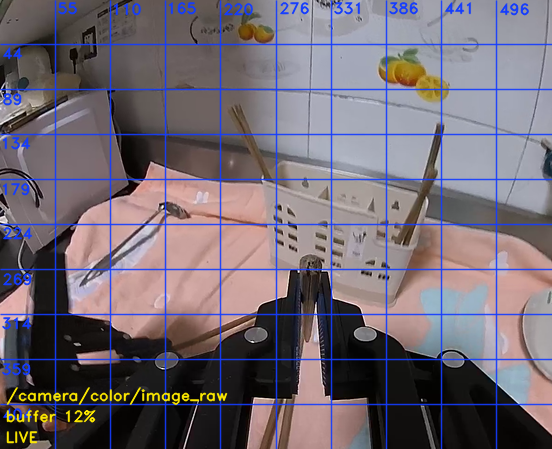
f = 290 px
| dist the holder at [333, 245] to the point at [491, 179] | 25.8 centimetres |
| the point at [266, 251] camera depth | 44.7 centimetres |
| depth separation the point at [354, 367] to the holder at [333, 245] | 25.9 centimetres |
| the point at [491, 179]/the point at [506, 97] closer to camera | the point at [506, 97] |
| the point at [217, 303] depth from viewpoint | 36.8 centimetres |
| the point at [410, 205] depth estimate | 31.4 centimetres |
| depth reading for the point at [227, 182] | 52.8 centimetres |
